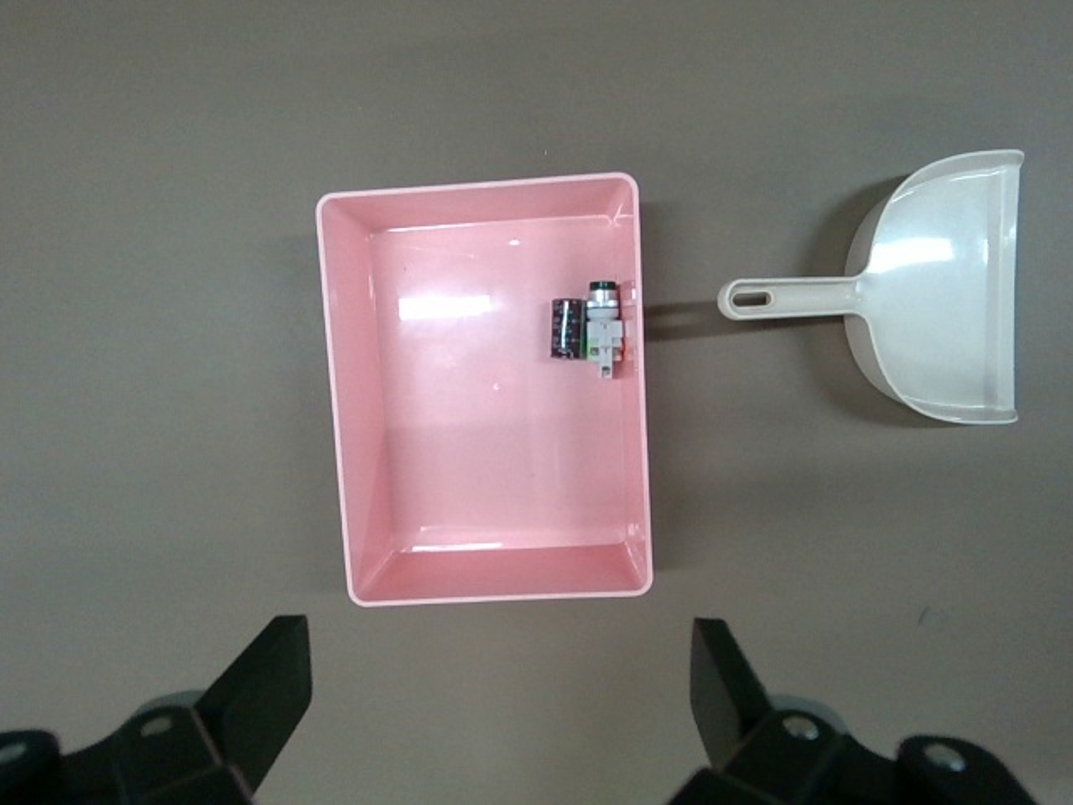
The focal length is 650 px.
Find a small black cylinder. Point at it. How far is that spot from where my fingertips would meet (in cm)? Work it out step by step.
Where the fingertips would meet: at (500, 655), depth ≈ 16.4 cm
Small black cylinder: at (569, 329), depth ≈ 56.4 cm
Ahead = object depth − fingertip depth = 56.4 − 16.4 = 40.0 cm
Right of the fingertips ≈ 3.4 cm
Down from the fingertips ≈ -13.2 cm
Distance = √(ahead² + right² + down²) = √(40.0² + 3.4² + (-13.2)²) = 42.3 cm
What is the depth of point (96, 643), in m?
0.623
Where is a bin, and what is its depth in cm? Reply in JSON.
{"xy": [487, 436], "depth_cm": 59.8}
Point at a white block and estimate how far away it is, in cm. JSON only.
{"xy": [604, 329], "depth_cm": 54.6}
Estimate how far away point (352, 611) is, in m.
0.615
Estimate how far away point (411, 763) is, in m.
0.628
